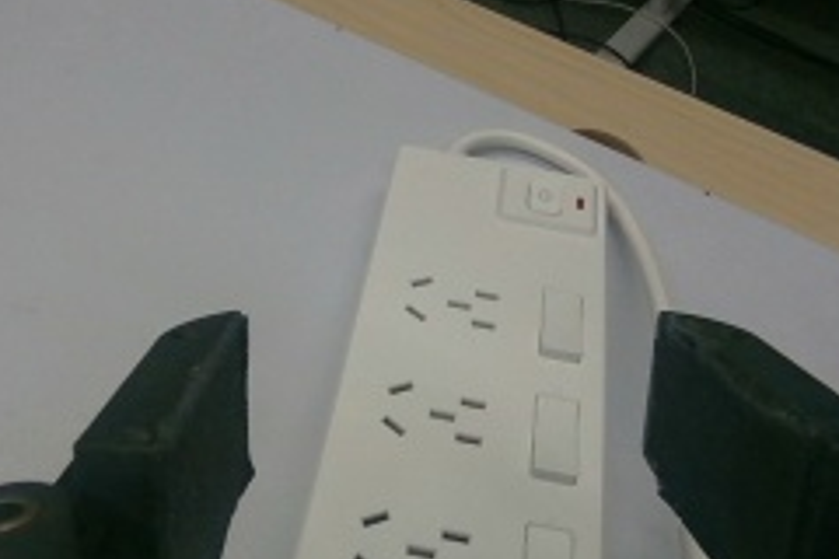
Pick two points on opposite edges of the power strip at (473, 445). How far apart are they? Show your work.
Physical span ≈ 8.5 cm
Opposite edges: (327, 441), (603, 450)
Apparent span = sqrt((603 - 327)^2 + (450 - 441)^2) = 276 px
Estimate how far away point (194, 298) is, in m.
0.287
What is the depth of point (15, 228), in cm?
30.0
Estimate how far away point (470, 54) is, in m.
0.431
